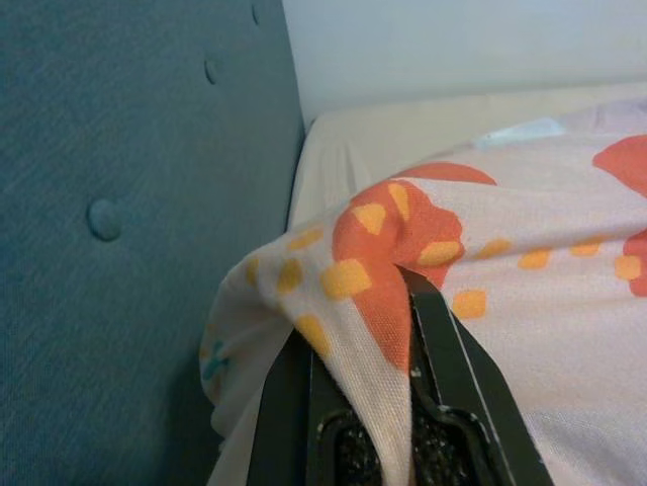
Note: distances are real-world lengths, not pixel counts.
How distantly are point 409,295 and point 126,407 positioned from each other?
0.605ft

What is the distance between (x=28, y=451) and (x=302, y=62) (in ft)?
2.46

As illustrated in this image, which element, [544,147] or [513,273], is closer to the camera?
[513,273]

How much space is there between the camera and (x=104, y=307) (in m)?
0.19

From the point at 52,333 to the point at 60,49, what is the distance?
11.9 centimetres

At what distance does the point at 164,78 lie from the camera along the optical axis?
0.864 feet

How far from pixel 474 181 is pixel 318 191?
1.749 feet

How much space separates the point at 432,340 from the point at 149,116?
0.750ft

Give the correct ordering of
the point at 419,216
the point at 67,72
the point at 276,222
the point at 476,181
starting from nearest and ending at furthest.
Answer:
the point at 419,216 < the point at 476,181 < the point at 67,72 < the point at 276,222

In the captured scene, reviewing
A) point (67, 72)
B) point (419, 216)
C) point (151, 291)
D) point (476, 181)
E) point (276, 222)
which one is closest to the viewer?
point (419, 216)

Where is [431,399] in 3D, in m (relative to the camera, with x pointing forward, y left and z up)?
(0.062, -0.016, -0.024)

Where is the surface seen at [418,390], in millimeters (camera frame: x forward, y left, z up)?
(63, -14, -22)

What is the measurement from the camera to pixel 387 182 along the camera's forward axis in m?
0.10

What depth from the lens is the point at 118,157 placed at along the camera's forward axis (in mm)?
212

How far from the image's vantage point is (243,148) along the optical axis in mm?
412

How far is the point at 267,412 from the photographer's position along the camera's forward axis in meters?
0.06

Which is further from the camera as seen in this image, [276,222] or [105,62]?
[276,222]

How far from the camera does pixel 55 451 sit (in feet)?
0.53

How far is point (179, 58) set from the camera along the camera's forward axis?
0.29m

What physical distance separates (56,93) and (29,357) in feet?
0.35

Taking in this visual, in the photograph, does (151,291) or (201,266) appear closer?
(151,291)

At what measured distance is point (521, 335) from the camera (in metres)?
0.10

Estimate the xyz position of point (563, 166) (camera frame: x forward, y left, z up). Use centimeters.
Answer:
(13.8, -7.9, 2.5)
